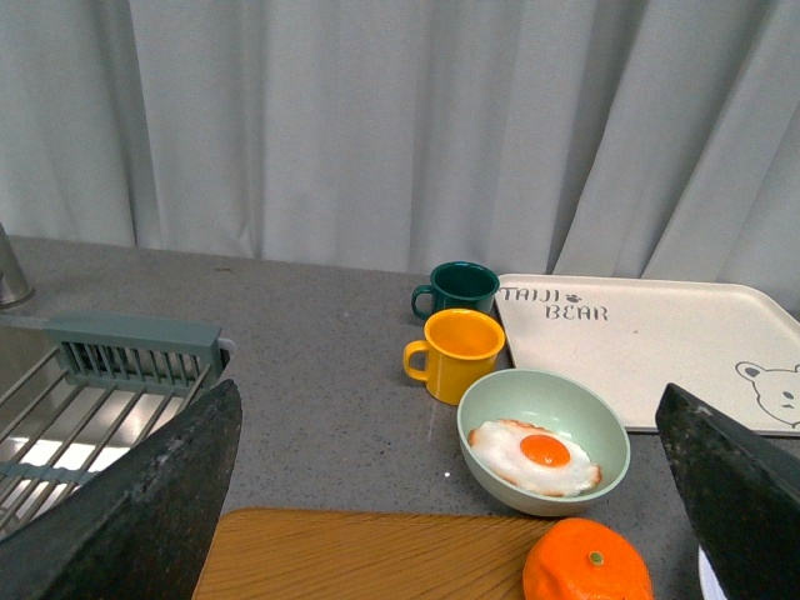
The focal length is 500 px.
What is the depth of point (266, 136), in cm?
61.5
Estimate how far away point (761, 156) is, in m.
0.56
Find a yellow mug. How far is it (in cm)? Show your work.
Position in the image: (463, 344)
Edges: (426, 385), (485, 315)
Size in pixels = √((485 - 426)² + (385 - 315)²) = 92 px
True size ≈ 9.0 cm
Distance = focal length · true size / size in pixels = 500 · 9.0 / 92 = 48.9 cm
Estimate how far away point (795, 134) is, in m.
0.56
